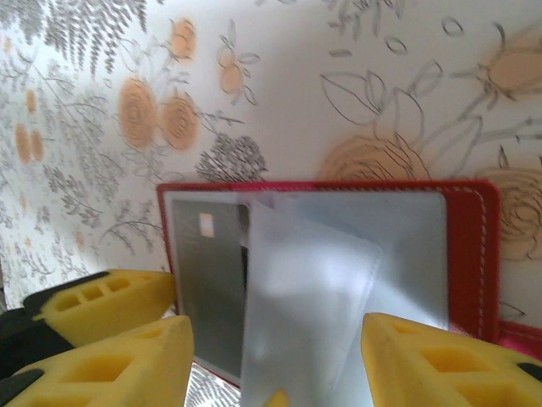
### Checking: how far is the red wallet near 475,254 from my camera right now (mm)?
95 millimeters

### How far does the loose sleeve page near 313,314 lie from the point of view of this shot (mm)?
127 millimeters

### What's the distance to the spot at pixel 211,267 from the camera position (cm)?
15.9 centimeters

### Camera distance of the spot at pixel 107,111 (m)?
0.214 meters

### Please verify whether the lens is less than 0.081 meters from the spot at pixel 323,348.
no

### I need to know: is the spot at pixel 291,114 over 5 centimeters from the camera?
yes

